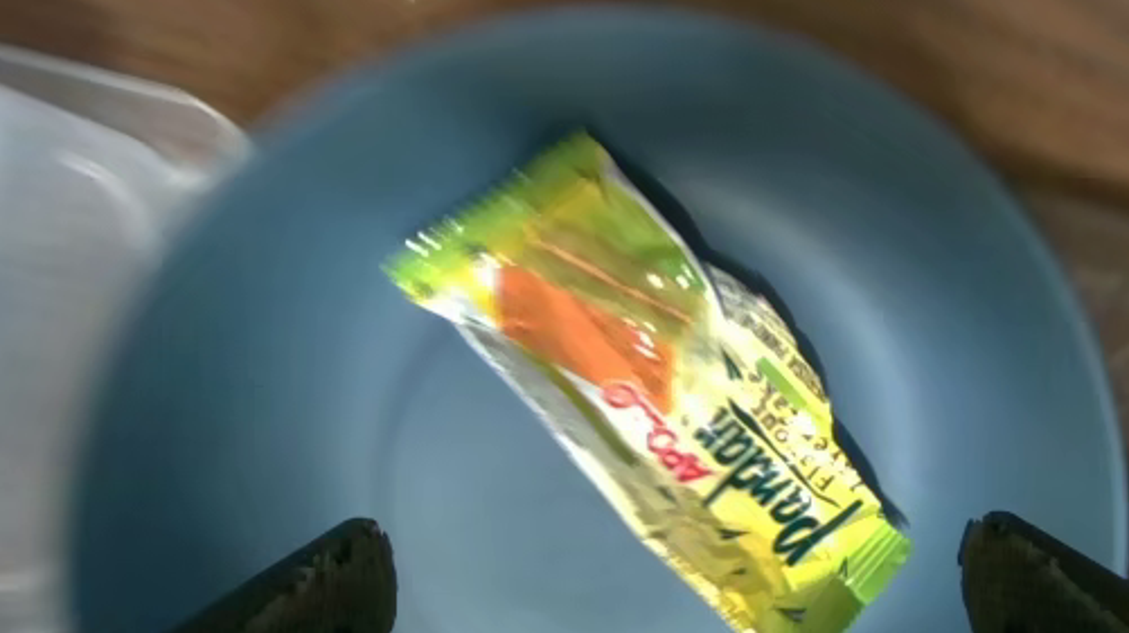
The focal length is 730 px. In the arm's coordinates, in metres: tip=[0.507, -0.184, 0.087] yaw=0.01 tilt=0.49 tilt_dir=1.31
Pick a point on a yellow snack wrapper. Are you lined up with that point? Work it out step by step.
Yellow snack wrapper: pixel (638, 348)
Spot straight below the gripper: (623, 446)
Error right in the image ≈ 0.003 m
Error up in the image ≈ 0.023 m
Image right, in the arm's axes = (cos(yaw), sin(yaw)) = (cos(0.01), sin(0.01)) = (1.000, 0.010)
Image up, in the arm's axes = (-sin(yaw), cos(yaw)) = (-0.010, 1.000)
Move = error right × image right + error up × image up = 0.003 × (1.000, 0.010) + 0.023 × (-0.010, 1.000) = (0.003, 0.023) m
Target = tip + move = (0.507, -0.184) + (0.003, 0.023) = (0.510, -0.161) m
Length of the move = √(0.003² + 0.023²) = 0.023 m
Lined up (within 0.02 m)? 0.023 ≥ 0.02, so no
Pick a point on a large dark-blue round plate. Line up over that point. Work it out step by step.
Large dark-blue round plate: pixel (303, 408)
Spot straight below the gripper: (623, 446)
Error right in the image ≈ -0.074 m
Error up in the image ≈ 0.008 m
Image right, in the arm's axes = (cos(yaw), sin(yaw)) = (cos(0.01), sin(0.01)) = (1.000, 0.010)
Image up, in the arm's axes = (-sin(yaw), cos(yaw)) = (-0.010, 1.000)
Move = error right × image right + error up × image up = -0.074 × (1.000, 0.010) + 0.008 × (-0.010, 1.000) = (-0.074, 0.007) m
Target = tip + move = (0.507, -0.184) + (-0.074, 0.007) = (0.433, -0.177) m
Length of the move = √((-0.074)² + 0.007²) = 0.074 m
Lined up to begin with (within 0.02 m)? 0.074 ≥ 0.02, so no
